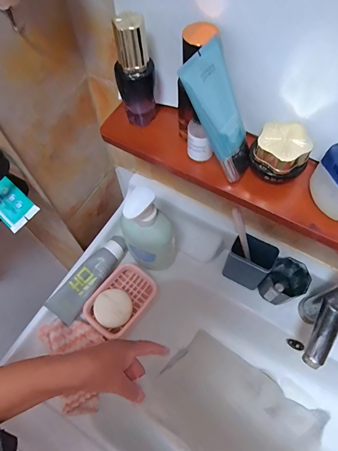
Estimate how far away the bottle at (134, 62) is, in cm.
33.0
